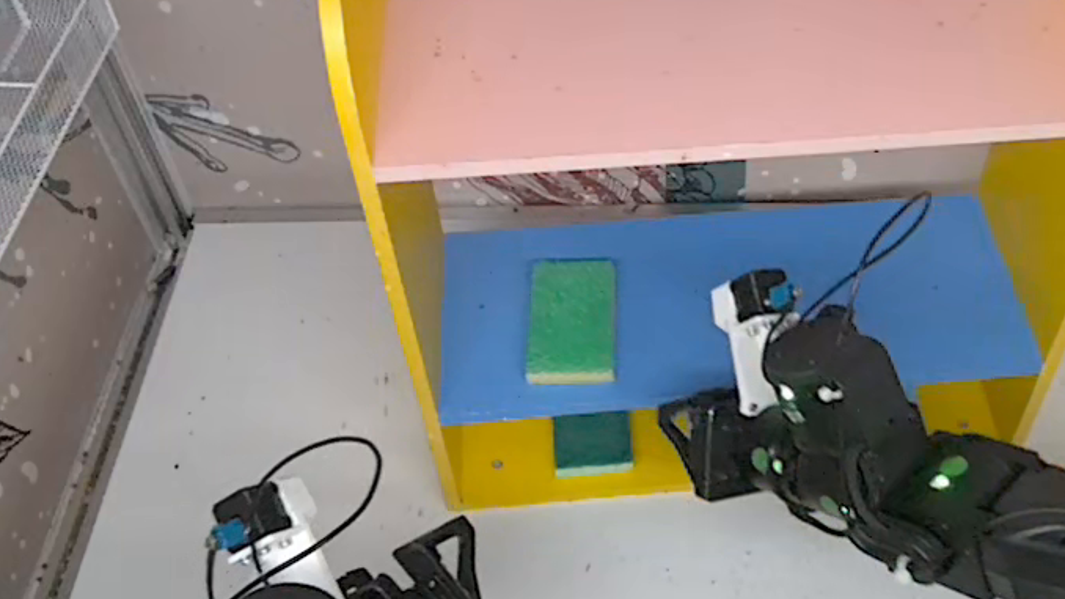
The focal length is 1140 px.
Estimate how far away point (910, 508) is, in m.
0.612
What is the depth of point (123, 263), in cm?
123.1
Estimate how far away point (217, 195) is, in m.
1.256
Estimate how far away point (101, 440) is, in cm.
111.4
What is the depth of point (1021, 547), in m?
0.572
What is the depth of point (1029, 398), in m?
0.958
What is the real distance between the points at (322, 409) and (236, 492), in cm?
44.0
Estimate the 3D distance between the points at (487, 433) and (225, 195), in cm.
45.3
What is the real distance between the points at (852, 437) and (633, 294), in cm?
37.0
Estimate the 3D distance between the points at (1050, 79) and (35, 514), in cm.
92.9
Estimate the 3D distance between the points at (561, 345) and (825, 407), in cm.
32.8
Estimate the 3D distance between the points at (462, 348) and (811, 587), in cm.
35.4
